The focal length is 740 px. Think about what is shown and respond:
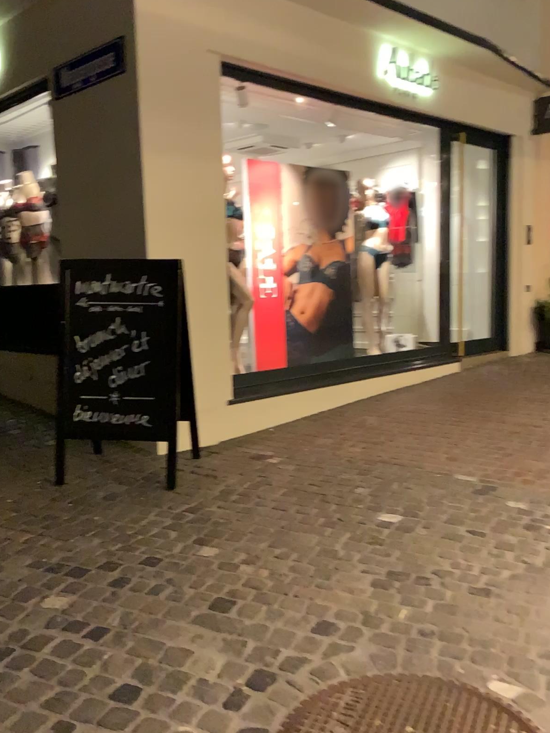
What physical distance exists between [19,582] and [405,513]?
176 cm

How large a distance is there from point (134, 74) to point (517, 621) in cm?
359

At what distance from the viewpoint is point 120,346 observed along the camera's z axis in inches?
157

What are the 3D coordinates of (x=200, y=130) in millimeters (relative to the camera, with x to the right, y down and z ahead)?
(-479, -1516, 4736)

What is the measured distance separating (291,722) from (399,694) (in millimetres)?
337

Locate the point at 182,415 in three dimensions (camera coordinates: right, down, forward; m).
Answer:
(-0.58, 0.31, 4.63)

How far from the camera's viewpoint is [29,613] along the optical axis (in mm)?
2624

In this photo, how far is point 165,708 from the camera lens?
2104mm

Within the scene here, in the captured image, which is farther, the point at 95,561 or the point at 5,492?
the point at 5,492

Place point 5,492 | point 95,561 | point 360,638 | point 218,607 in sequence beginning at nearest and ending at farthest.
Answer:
point 360,638 < point 218,607 < point 95,561 < point 5,492

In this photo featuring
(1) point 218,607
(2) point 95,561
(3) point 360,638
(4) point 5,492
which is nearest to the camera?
(3) point 360,638

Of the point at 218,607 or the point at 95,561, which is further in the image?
the point at 95,561

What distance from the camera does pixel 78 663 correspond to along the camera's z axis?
232 centimetres

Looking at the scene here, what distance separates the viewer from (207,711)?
2090 millimetres

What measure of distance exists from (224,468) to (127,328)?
1008 millimetres

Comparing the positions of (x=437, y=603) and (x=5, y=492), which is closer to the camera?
(x=437, y=603)

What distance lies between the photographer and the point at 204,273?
189 inches

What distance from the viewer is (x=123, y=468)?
427 centimetres

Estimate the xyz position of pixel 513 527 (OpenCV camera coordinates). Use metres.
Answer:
(1.09, 0.73, 3.36)

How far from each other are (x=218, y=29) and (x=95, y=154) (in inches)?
44.5

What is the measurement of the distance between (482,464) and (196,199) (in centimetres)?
241

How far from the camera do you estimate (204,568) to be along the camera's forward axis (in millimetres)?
2972

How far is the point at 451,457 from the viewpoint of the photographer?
14.5 feet
